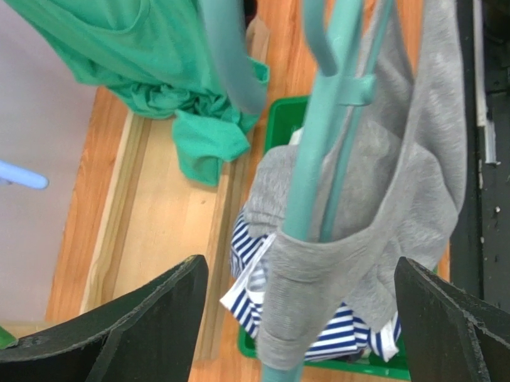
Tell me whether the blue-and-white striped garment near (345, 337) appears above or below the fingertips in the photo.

below

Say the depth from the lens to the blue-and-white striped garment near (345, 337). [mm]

403 millimeters

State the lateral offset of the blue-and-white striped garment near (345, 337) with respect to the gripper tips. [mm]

42 millimeters to the right

